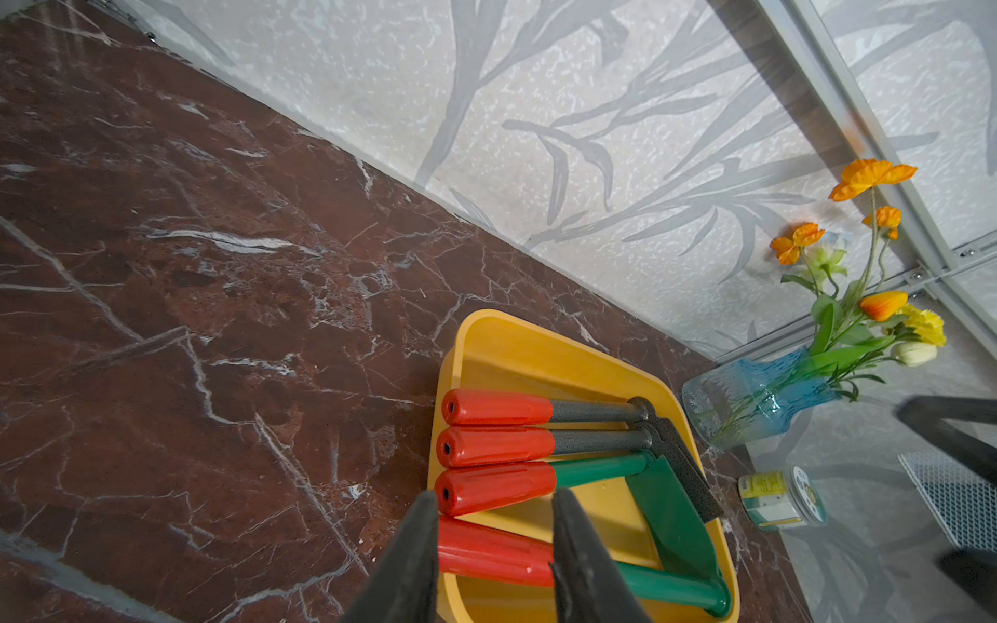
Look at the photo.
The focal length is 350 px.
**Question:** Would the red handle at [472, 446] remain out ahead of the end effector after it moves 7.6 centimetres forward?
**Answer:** yes

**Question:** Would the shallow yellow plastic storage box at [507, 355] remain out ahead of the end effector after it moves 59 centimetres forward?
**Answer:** no

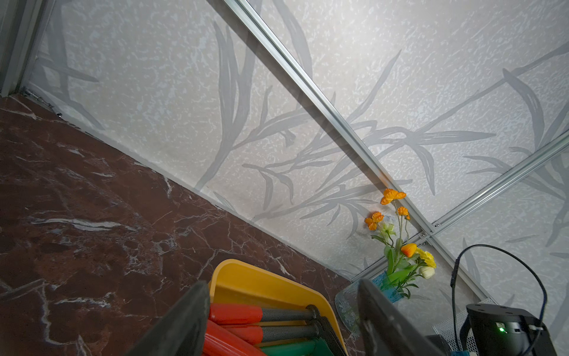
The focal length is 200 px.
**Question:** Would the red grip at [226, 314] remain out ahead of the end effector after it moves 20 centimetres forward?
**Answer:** no

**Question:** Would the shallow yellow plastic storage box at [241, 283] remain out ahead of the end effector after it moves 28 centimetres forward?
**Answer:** no

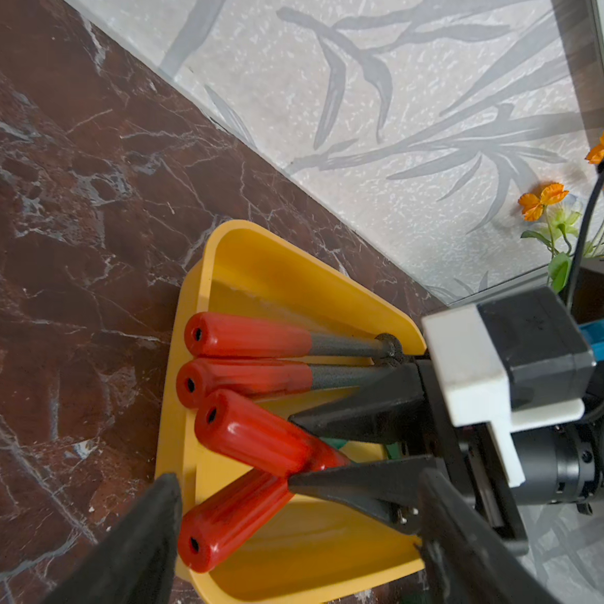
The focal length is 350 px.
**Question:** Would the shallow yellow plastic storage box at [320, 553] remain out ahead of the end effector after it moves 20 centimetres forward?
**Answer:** no

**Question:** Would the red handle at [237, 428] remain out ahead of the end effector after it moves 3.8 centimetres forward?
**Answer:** yes

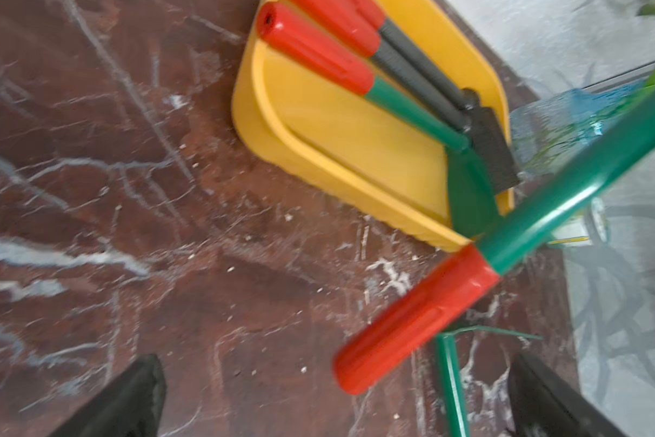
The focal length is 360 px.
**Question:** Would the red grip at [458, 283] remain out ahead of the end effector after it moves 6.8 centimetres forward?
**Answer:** yes

